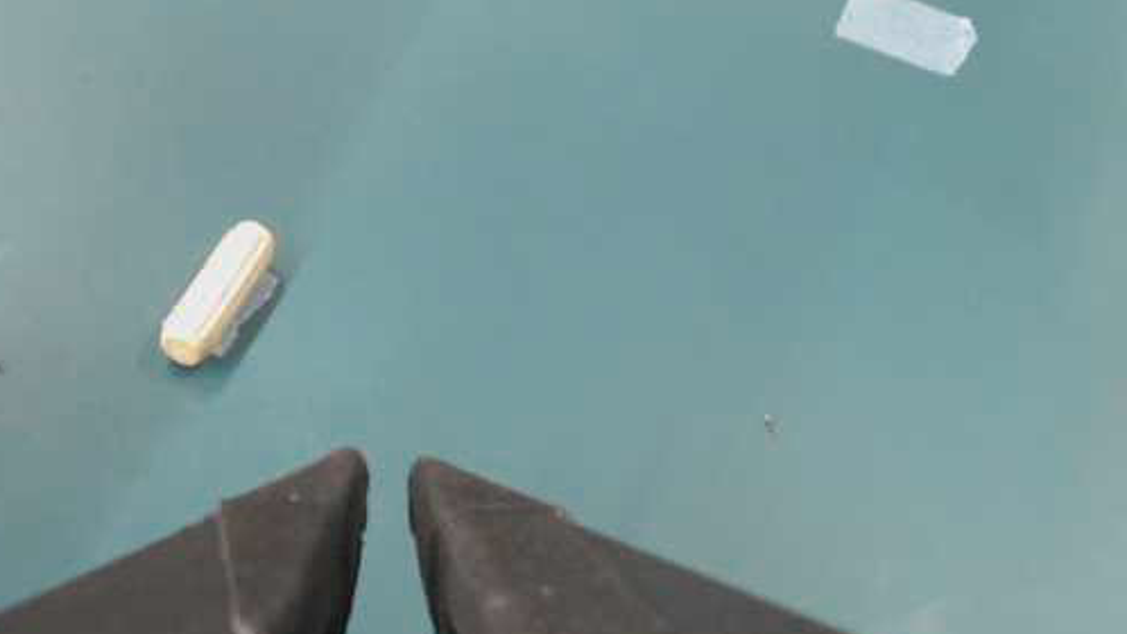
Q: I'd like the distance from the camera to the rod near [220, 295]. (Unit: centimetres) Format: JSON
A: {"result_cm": 21.2}
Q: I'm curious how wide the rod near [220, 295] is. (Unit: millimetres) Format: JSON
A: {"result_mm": 11}
